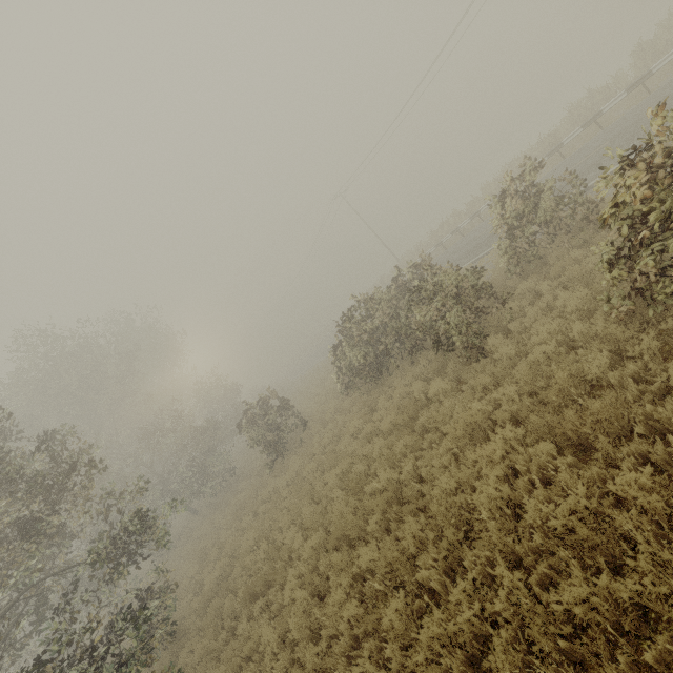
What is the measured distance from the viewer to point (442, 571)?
17.3 ft

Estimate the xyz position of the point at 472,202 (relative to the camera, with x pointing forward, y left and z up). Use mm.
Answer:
(27703, -11211, 11038)

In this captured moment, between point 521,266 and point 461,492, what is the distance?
7.84m

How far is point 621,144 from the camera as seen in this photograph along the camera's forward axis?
12.8 meters

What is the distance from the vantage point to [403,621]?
16.7 ft

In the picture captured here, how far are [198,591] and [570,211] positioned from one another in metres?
18.5

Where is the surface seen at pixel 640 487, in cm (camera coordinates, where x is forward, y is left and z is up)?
(392, -355, -176)

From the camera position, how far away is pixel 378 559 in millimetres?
6379

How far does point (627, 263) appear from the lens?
5.48 metres

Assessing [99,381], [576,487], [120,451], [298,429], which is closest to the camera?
[576,487]

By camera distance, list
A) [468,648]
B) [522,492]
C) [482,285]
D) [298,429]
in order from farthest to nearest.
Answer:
[298,429], [482,285], [522,492], [468,648]

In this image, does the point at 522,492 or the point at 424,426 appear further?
the point at 424,426

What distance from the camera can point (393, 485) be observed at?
8.14m

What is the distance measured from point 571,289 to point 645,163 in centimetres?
422

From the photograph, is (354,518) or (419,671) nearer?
(419,671)

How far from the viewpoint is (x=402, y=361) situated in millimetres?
15492

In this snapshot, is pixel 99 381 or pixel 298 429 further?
pixel 99 381

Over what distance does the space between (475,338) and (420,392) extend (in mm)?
2542

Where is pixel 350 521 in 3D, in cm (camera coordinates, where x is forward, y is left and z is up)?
(780, -33, -428)

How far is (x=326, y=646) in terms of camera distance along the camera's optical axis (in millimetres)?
5879

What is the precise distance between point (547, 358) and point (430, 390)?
9.81 ft

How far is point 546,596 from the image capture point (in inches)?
154
